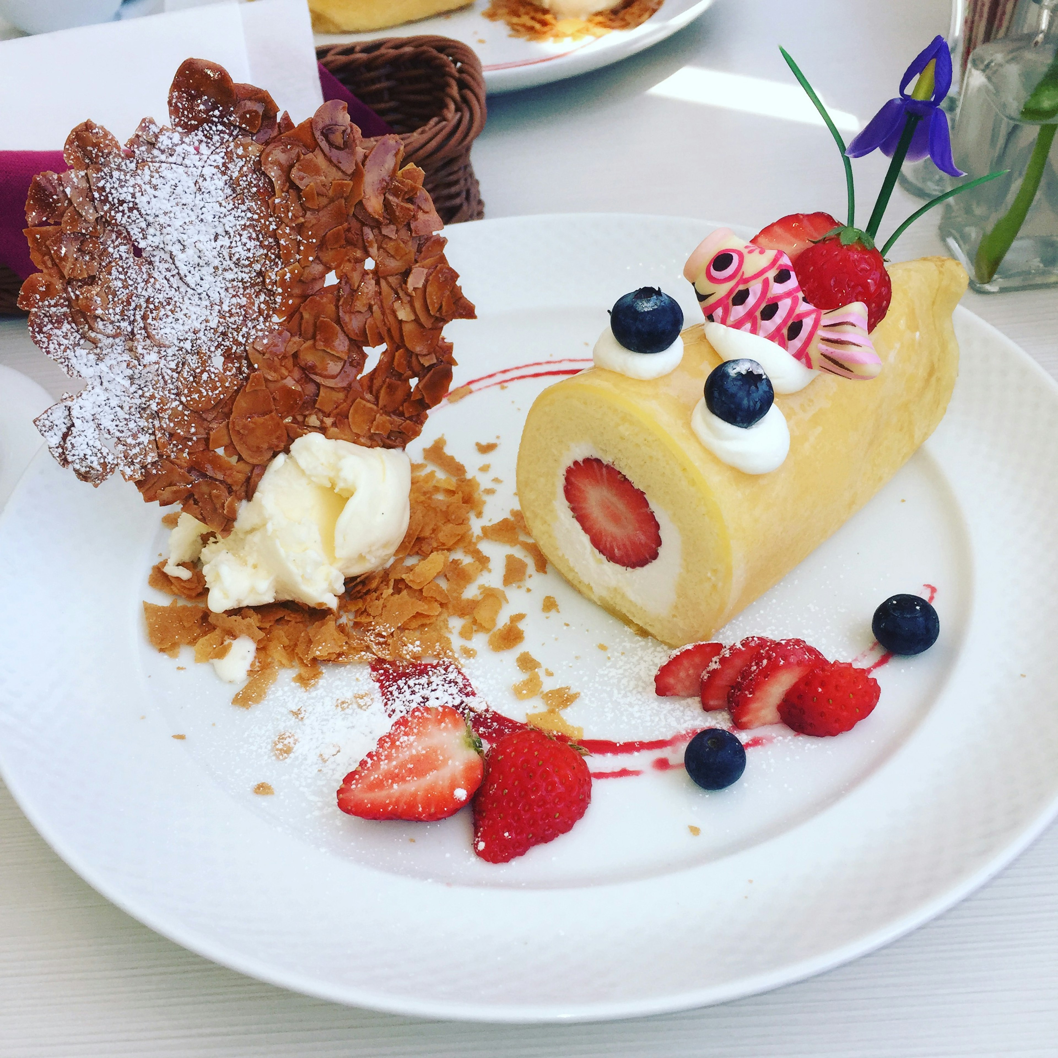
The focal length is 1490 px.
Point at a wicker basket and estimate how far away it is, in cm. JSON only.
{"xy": [422, 107], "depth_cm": 46.0}
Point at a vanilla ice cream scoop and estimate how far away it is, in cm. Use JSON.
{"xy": [306, 527], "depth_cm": 35.1}
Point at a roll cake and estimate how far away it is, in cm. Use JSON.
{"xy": [717, 495], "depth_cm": 32.8}
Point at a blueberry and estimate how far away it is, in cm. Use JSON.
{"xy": [647, 320], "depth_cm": 32.8}
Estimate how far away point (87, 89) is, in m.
0.40
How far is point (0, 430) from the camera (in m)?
0.40
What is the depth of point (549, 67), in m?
0.50
